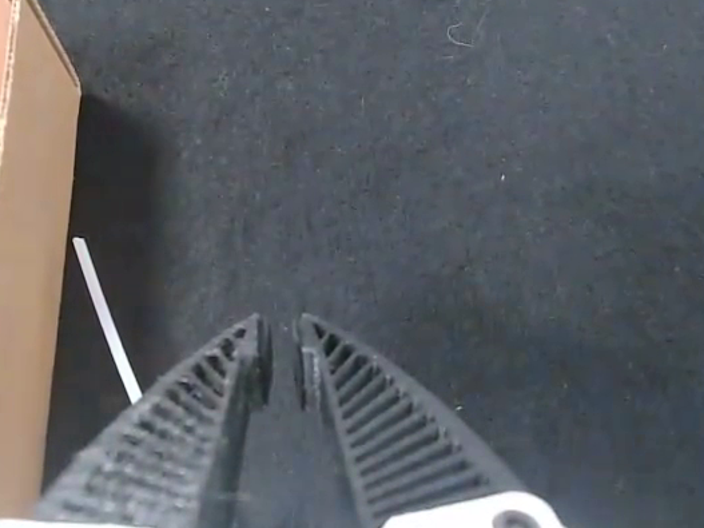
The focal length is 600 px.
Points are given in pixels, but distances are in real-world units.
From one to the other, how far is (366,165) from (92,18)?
4.78 inches

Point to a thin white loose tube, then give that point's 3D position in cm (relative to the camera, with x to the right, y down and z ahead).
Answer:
[106, 316], at (-7.6, 1.6, 18.5)

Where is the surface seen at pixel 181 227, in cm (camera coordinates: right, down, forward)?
(-5.7, -1.2, 19.8)

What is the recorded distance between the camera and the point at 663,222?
208mm

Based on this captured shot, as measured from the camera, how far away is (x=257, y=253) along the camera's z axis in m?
0.196

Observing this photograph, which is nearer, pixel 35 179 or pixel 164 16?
pixel 35 179

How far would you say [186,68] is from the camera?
0.726 feet

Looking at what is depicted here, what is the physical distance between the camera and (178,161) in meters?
0.207

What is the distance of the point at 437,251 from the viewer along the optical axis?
199 mm

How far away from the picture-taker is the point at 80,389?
0.177m

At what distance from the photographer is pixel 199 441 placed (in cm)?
9.5

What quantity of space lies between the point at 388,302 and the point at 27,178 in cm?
11.0

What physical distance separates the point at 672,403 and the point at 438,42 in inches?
5.80

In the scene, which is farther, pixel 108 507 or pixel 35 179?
pixel 35 179

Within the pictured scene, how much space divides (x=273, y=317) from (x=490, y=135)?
101mm

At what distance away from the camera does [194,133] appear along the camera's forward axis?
0.693 feet

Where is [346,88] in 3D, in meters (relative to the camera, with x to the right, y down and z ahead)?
(-0.002, -0.064, 0.221)

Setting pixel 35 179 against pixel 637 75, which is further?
pixel 637 75
